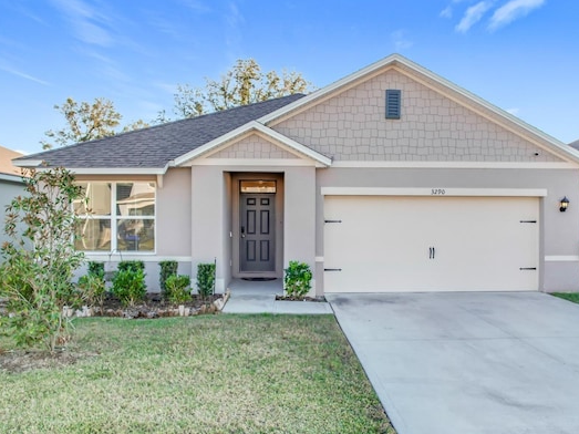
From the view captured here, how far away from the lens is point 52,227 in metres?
4.73

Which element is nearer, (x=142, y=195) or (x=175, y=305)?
(x=175, y=305)

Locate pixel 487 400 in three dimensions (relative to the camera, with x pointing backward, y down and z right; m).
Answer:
(-3.64, 1.89, 2.04)

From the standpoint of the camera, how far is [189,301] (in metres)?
7.28

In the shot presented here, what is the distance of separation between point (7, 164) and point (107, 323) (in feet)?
38.9

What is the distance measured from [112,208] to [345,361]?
6585 mm

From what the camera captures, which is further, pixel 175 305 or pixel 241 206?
pixel 241 206

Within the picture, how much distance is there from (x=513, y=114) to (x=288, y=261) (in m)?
6.30

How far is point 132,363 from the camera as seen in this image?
4.40 metres

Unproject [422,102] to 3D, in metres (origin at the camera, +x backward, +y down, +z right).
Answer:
(-8.53, -2.76, 3.20)

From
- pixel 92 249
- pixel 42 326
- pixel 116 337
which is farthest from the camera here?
pixel 92 249

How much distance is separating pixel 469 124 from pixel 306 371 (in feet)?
23.8

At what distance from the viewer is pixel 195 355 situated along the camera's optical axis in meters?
4.65

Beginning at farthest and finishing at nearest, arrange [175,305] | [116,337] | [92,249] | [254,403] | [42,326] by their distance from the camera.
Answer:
[92,249]
[175,305]
[116,337]
[42,326]
[254,403]

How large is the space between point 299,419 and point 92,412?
193 cm

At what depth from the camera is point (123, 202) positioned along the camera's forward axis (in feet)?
27.7

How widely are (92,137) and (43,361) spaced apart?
24.4 m

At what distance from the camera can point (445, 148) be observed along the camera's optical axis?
336 inches

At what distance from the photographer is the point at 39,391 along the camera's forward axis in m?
3.71

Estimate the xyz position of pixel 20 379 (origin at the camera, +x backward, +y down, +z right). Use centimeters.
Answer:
(-399, 184, -304)

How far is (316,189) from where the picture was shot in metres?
8.32

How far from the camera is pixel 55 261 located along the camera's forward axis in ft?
15.4

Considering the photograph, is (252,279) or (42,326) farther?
(252,279)
